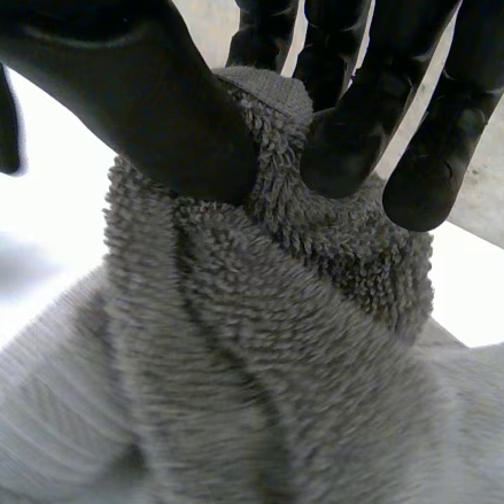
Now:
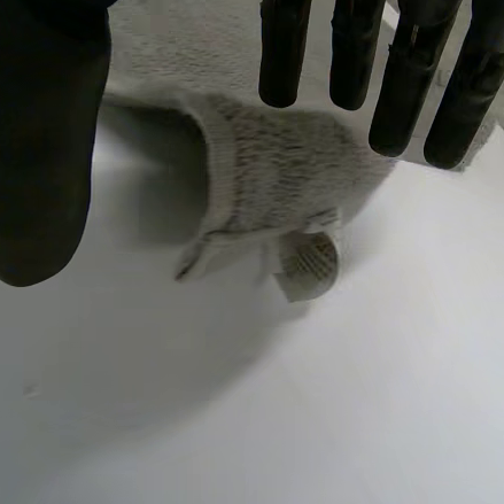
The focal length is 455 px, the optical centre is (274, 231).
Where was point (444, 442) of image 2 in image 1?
out of view
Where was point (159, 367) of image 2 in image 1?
out of view
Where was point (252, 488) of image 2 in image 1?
out of view
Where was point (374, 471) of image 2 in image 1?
out of view
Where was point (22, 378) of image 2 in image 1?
out of view
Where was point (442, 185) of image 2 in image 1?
[457, 328]
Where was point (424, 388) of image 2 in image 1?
out of view
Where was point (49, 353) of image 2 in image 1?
out of view
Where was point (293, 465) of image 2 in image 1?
out of view
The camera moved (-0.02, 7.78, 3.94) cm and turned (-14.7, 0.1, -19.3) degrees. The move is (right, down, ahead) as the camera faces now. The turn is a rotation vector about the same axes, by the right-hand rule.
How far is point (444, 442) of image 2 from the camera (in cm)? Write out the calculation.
Match in image 1: out of view, so can't triangulate
Estimated depth ≈ 26.7 cm
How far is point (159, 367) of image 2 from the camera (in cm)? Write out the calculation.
Match in image 1: out of view, so can't triangulate
Estimated depth ≈ 21.6 cm
